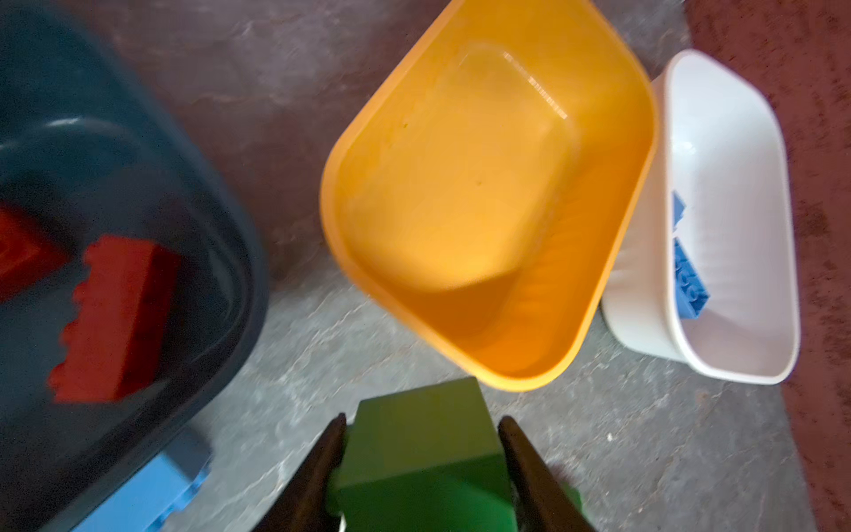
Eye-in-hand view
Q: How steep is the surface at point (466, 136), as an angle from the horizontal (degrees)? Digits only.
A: 1
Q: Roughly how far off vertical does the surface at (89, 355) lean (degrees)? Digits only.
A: 87
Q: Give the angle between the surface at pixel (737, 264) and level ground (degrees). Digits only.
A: 82
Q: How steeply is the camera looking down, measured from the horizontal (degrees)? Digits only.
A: 68
